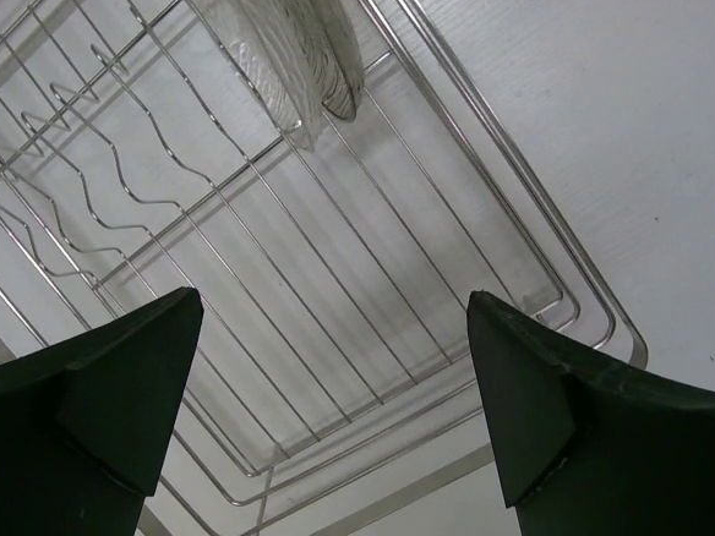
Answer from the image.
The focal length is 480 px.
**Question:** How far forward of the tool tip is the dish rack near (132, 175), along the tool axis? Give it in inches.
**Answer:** It's 7.2 in.

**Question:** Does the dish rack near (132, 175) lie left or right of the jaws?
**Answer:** The dish rack near (132, 175)? left.

